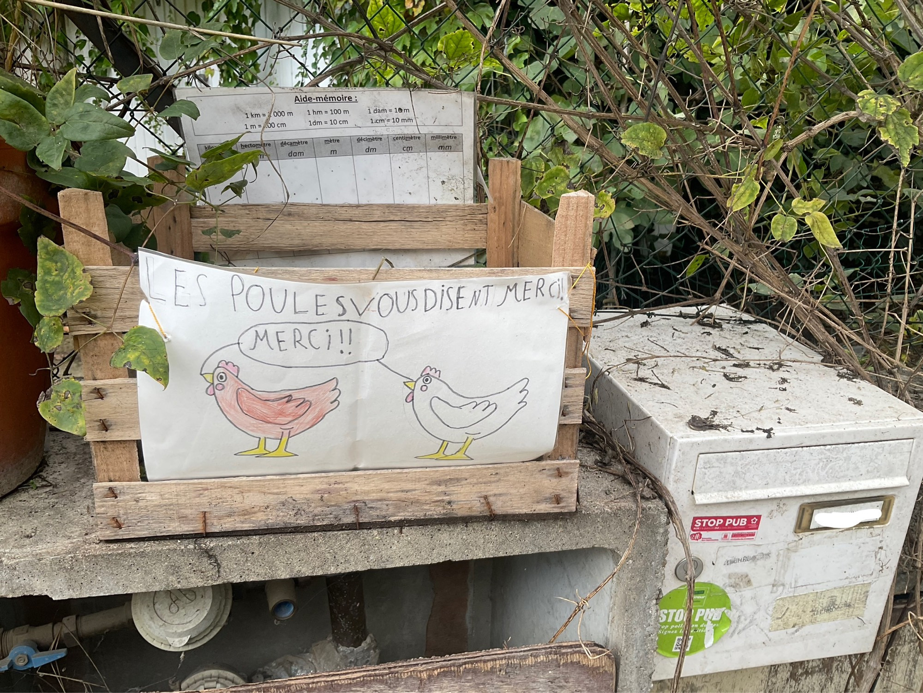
**The white paper sign @ (x=348, y=372) or the metric conversion table, farther from camera?**
the metric conversion table

**Identify the one closer to the camera: the wooden crate or the spot at pixel (x=755, y=92).**
the wooden crate

**Can you measure the wooden crate @ (x=353, y=488) to the spot at pixel (x=750, y=519)? A rough figure will do.**
roughly 462 millimetres

**The spot at pixel (x=495, y=392) vs the spot at pixel (x=750, y=519): is the first one nearer the camera? Reply YES or NO.**
YES

**Please determine how far apart the white paper sign @ (x=348, y=372) and the weathered wood plank @ (x=134, y=294) are. A rough figure will do.**
roughly 208 millimetres

